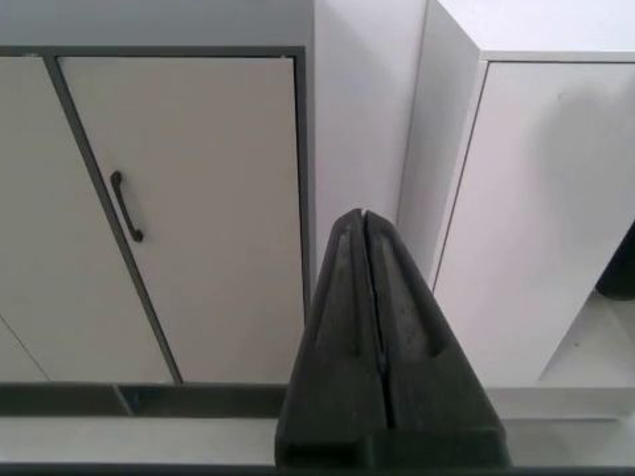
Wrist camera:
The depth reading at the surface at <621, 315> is 38 in.
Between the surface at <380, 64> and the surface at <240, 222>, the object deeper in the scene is the surface at <380, 64>.
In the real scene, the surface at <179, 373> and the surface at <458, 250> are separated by 23 in, point to point.
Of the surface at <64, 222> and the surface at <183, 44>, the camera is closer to the surface at <183, 44>.
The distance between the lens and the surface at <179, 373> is 34 in.
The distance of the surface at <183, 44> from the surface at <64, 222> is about 13 in.
